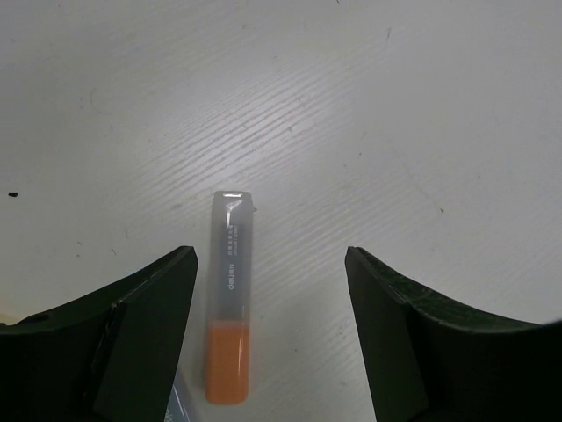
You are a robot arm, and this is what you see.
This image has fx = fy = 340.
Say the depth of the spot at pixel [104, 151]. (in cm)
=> 19.8
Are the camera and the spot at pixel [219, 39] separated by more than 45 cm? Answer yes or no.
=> no
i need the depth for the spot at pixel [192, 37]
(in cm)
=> 21.0
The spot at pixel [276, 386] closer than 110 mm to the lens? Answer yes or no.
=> no
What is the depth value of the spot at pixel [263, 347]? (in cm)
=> 20.4
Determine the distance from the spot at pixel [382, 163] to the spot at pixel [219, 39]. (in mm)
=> 130
